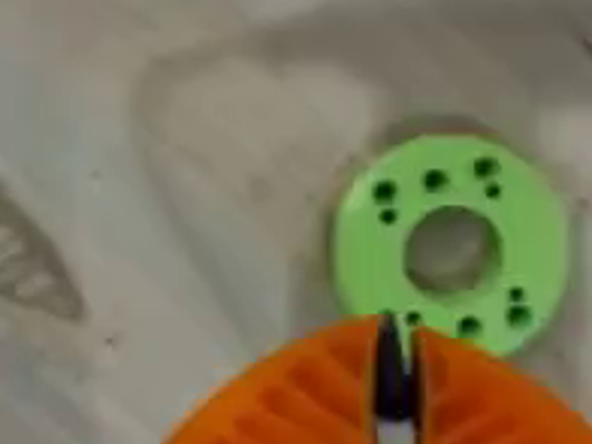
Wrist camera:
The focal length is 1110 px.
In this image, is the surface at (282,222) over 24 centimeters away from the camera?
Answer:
Yes.
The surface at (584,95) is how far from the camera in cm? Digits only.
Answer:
41.9
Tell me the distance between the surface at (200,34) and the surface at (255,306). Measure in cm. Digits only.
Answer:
10.6
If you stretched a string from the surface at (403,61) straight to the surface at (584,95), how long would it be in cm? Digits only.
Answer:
7.0
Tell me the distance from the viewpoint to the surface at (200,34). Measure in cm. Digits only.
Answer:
41.9
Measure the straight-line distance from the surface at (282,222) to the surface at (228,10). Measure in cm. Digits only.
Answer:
8.2
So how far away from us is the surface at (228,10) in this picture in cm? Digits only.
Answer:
41.7
